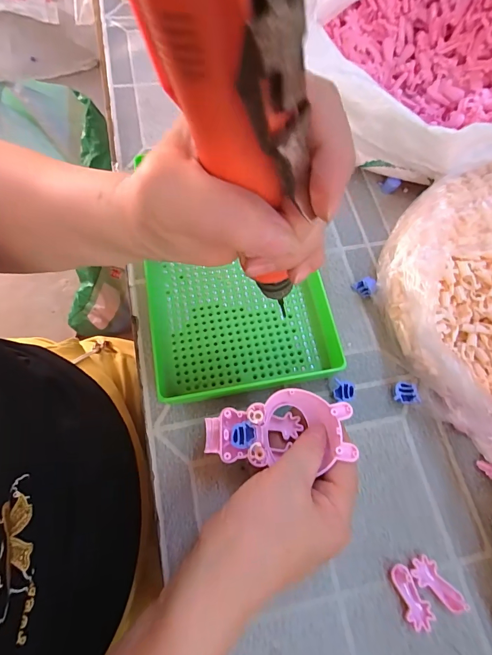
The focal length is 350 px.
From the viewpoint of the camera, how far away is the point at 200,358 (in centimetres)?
30.0

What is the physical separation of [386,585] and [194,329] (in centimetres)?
24.1

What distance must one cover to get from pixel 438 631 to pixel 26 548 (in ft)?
0.91

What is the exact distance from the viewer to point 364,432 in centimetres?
29.1

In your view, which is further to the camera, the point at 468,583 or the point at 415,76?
the point at 415,76

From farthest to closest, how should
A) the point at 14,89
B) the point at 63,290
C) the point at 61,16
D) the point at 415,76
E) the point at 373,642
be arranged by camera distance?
1. the point at 61,16
2. the point at 63,290
3. the point at 14,89
4. the point at 415,76
5. the point at 373,642

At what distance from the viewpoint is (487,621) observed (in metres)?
0.25

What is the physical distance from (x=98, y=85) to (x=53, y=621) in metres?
1.87

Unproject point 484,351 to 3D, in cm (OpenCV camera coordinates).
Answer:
(20.2, 2.0, 29.7)

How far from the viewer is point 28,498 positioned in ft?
0.71

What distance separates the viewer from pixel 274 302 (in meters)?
0.32

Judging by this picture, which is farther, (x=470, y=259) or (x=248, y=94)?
(x=470, y=259)

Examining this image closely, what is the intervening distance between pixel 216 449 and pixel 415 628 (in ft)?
0.59

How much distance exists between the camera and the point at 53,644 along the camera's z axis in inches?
9.64

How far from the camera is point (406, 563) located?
25.5 cm

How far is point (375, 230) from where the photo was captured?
371mm

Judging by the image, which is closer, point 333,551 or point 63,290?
point 333,551

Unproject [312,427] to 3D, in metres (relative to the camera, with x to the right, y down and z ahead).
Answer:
(0.050, 0.075, 0.261)

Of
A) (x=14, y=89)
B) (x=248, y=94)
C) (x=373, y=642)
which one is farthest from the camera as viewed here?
(x=14, y=89)

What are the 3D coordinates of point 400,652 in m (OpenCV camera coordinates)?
(0.105, 0.221, 0.238)

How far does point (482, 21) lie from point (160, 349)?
525mm

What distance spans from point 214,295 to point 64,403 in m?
0.16

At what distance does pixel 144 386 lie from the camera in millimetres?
299
